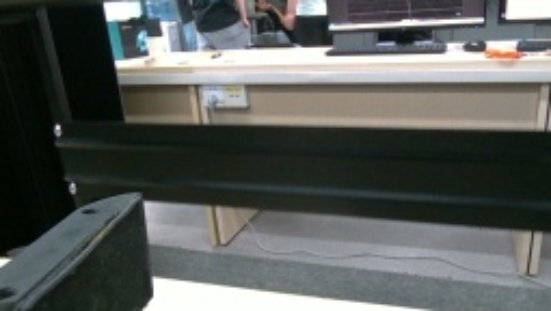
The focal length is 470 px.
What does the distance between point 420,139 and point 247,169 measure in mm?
112

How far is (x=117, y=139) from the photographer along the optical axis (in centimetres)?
34.3

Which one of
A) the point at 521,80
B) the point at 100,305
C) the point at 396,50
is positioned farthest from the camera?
the point at 396,50

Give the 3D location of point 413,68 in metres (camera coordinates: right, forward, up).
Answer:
(0.428, 1.434, 0.268)

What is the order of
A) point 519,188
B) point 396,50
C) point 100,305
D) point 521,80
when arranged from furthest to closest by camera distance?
point 396,50 → point 521,80 → point 519,188 → point 100,305

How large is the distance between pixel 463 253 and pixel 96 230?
1810 mm

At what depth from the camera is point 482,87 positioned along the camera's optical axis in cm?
137.7

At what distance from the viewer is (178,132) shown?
320mm

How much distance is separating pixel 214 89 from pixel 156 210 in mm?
966

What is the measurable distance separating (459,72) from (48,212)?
1.283 m

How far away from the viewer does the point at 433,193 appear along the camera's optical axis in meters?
0.266

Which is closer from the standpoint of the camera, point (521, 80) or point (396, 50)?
point (521, 80)

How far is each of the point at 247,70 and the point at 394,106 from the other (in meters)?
0.507

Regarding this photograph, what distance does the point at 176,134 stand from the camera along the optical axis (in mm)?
321

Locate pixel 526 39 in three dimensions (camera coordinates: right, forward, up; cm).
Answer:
(84.6, 154.1, 39.0)

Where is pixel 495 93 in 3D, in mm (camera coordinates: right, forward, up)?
(661, 1370, 184)

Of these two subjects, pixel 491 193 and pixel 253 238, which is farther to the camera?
pixel 253 238

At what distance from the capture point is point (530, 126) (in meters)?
1.362

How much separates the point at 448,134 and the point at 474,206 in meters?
0.045

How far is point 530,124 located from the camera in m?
1.360

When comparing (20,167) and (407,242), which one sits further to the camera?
(407,242)

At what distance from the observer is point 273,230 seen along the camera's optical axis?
6.546 ft

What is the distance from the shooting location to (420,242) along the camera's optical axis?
180.3 centimetres
